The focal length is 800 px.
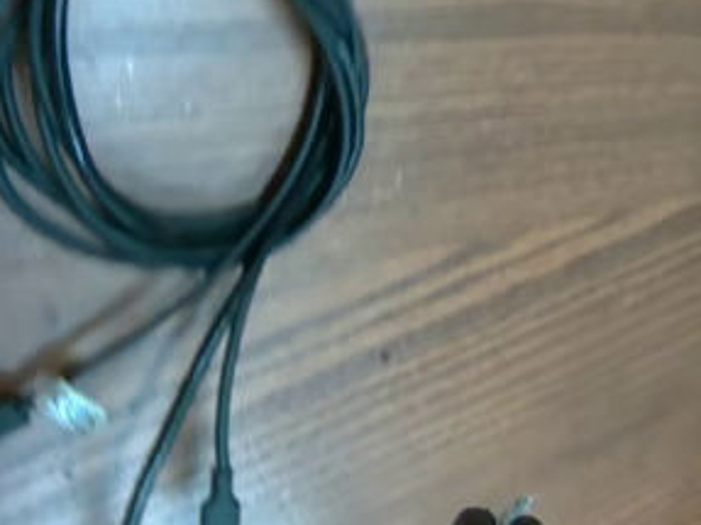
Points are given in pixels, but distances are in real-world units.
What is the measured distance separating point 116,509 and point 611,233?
22.6 centimetres

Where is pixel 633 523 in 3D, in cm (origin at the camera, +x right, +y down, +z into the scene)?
(14.7, 13.7, 39.4)

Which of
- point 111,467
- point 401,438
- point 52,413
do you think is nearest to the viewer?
point 52,413

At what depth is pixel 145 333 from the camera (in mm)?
280

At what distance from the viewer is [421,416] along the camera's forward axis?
32.8cm

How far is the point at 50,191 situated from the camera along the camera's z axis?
0.834 ft

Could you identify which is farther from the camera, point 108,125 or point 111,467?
point 111,467

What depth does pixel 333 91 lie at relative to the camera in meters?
0.274

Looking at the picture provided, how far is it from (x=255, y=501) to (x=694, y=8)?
28.0 cm

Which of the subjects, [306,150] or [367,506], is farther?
[367,506]

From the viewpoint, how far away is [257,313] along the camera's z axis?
29.2cm

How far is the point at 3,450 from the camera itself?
0.892 ft

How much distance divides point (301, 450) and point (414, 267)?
0.082m

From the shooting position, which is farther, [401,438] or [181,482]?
[401,438]

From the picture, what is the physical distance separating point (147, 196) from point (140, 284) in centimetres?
2.9

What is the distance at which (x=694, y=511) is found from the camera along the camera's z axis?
1.351 ft

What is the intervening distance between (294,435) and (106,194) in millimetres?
115

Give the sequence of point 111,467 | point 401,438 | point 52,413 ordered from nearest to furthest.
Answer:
point 52,413 → point 111,467 → point 401,438

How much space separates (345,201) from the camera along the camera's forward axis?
11.62 inches

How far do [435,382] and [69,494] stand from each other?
13.7 cm

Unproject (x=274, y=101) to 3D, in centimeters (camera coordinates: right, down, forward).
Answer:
(-2.4, -5.4, 27.8)

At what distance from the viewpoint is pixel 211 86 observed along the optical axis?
27.0 centimetres

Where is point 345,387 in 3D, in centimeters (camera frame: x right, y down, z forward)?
(-0.1, 4.8, 31.2)
